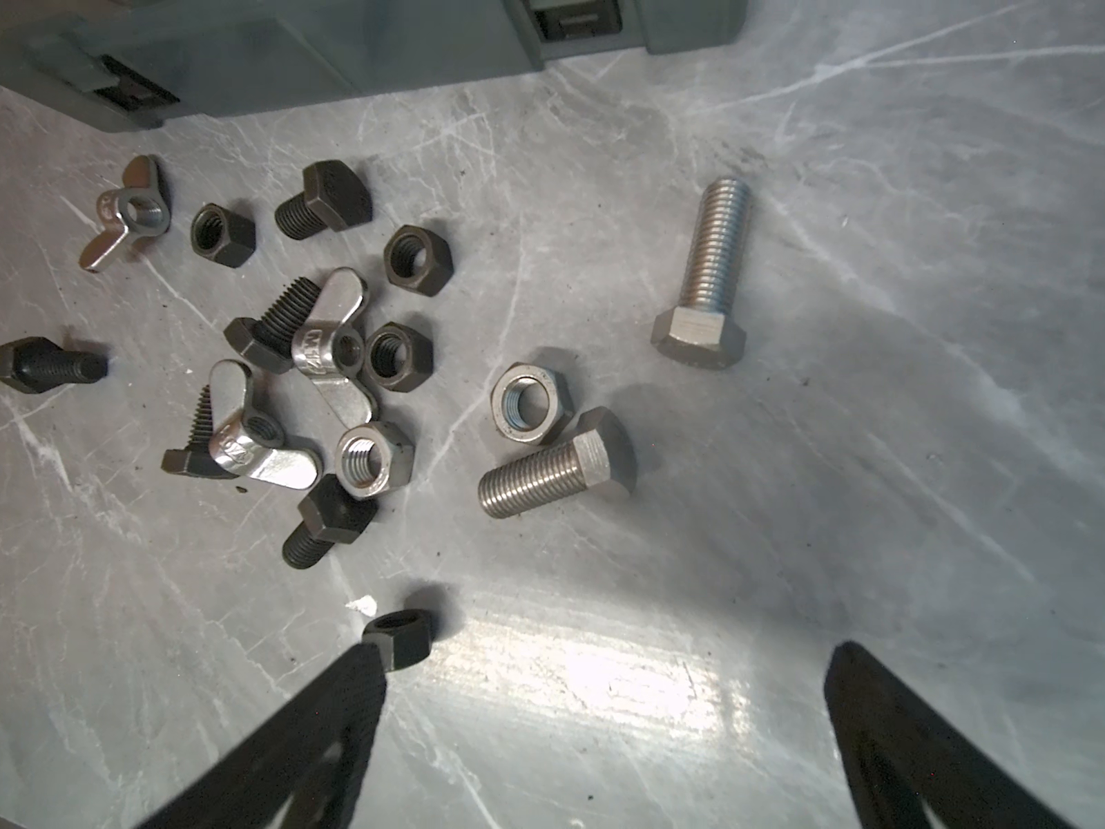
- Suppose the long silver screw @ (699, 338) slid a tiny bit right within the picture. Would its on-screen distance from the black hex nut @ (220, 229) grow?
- yes
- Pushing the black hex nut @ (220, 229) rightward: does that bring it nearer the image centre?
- yes
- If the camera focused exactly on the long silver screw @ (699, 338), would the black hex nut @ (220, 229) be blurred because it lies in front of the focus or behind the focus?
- behind the focus
